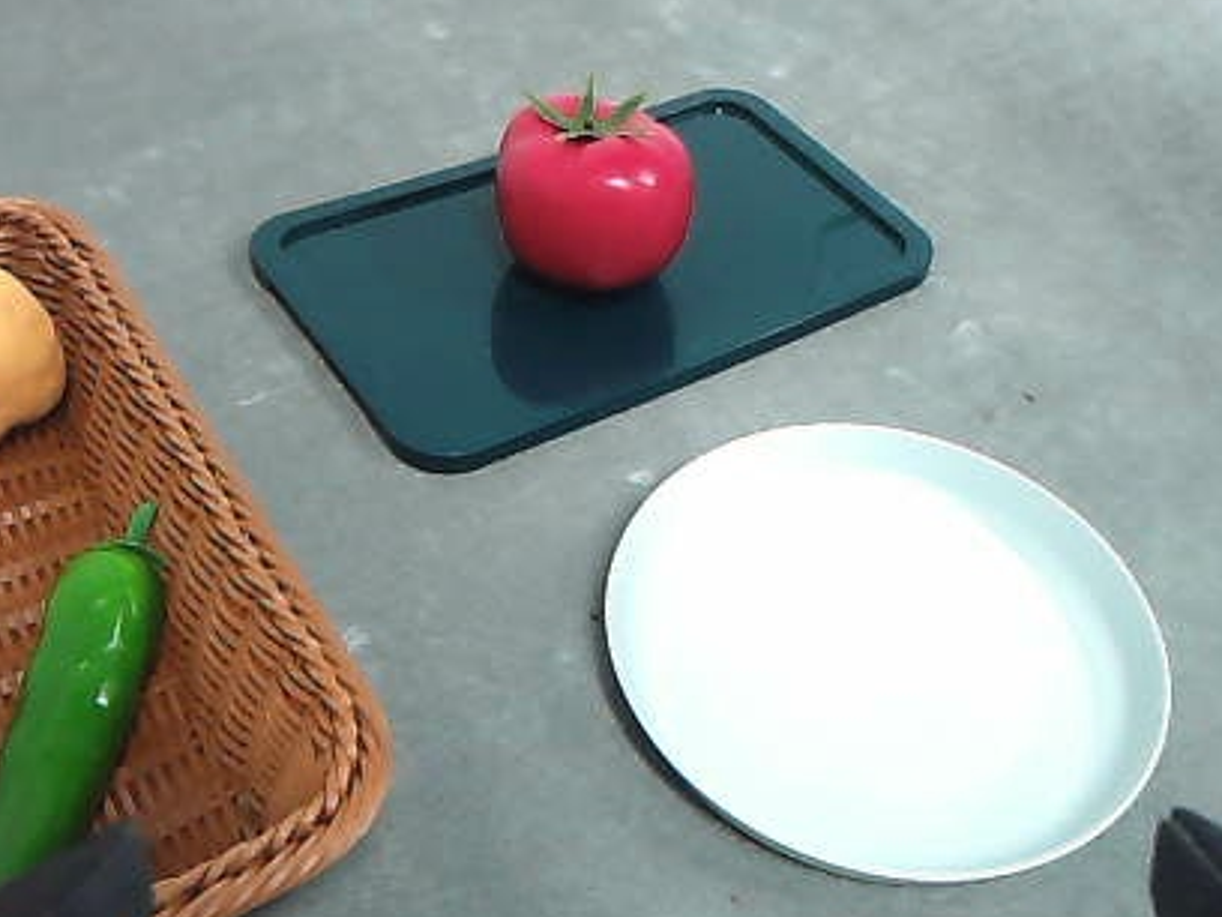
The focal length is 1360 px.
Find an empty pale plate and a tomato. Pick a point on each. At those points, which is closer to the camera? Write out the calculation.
Empty pale plate: at (882, 651), depth ≈ 46.3 cm
Tomato: at (597, 196), depth ≈ 52.4 cm
Compare the depths: 46.3 < 52.4
Closer: empty pale plate
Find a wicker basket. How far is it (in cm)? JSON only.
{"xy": [250, 678], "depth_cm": 38.8}
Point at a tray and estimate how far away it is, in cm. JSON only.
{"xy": [756, 259], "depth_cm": 60.0}
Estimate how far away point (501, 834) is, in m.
0.407
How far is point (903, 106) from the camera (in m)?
0.705
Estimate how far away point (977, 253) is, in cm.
62.7
